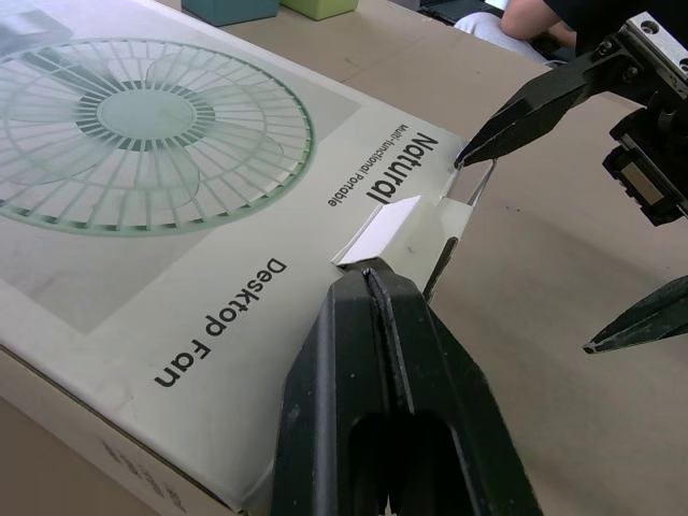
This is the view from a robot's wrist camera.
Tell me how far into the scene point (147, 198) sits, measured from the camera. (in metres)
0.111 m
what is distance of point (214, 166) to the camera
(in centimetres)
12.5 cm
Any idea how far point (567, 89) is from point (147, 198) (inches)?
5.9 in
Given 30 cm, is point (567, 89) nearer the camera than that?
yes
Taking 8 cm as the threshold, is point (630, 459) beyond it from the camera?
yes
